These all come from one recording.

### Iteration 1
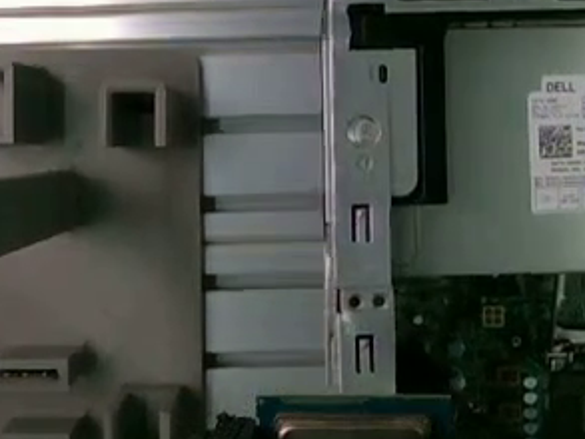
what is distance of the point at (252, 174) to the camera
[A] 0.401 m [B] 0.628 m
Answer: [A]
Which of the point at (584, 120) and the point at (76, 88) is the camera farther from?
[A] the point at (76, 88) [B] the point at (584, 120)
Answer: [A]
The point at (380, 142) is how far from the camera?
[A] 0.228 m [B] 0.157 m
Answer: [A]

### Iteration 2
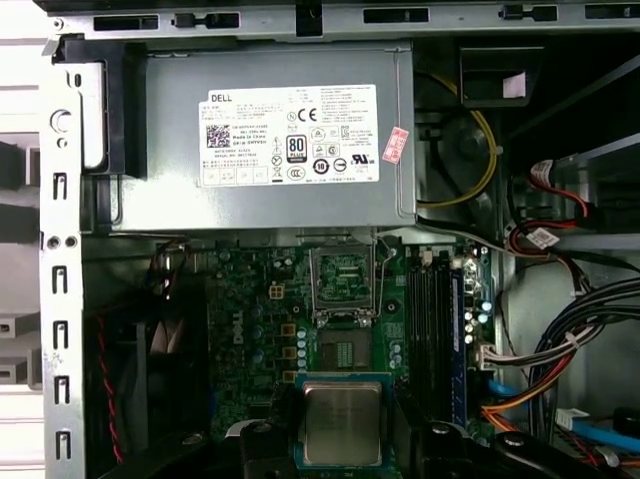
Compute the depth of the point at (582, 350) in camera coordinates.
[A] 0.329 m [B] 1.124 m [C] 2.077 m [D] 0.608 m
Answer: [A]
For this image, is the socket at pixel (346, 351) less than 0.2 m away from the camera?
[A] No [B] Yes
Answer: [A]
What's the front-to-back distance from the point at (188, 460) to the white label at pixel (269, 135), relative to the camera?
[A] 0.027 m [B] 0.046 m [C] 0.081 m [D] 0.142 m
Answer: [C]
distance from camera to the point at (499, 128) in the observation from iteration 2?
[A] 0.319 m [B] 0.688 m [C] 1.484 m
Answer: [A]
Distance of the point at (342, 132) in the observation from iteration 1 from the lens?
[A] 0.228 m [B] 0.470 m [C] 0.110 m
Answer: [A]
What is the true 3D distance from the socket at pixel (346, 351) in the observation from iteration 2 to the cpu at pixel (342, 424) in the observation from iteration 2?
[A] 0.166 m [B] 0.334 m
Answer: [A]
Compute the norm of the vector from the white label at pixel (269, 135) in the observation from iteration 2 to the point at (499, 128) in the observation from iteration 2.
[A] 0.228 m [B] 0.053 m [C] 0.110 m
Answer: [A]
